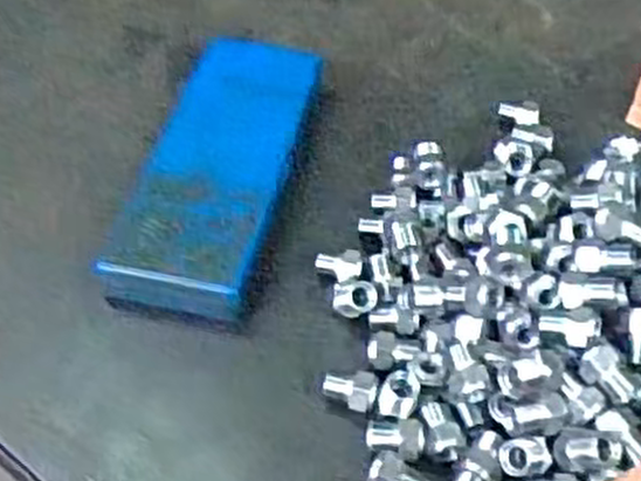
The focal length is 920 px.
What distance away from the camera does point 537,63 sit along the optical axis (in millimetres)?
759

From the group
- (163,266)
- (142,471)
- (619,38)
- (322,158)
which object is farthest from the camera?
(619,38)

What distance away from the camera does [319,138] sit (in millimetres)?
652

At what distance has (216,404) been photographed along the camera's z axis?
0.512 m

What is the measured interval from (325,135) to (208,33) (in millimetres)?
174

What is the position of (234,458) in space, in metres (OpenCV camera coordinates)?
(-0.046, 0.117, 0.494)

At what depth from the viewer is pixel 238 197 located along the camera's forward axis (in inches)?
23.33

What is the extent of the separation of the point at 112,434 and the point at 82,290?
0.307 feet

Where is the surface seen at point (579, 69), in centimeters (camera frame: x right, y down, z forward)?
(21.0, -13.8, 76.0)

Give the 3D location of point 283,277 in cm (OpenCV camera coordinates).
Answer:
(-2.2, 2.3, 55.6)

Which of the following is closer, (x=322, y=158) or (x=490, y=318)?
(x=490, y=318)

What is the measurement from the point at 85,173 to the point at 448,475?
31.6 cm

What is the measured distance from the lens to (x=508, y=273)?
0.506 m

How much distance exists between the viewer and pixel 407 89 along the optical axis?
0.713m

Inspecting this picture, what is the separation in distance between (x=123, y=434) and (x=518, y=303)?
230mm

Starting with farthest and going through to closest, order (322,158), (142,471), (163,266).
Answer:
(322,158)
(163,266)
(142,471)

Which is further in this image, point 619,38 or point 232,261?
point 619,38

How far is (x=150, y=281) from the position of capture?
54.3 centimetres

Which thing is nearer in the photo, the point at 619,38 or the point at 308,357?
the point at 308,357

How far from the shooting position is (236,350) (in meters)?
0.527

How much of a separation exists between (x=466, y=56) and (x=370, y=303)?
0.962 feet

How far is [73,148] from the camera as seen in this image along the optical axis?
644 millimetres

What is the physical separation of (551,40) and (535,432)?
1.362ft
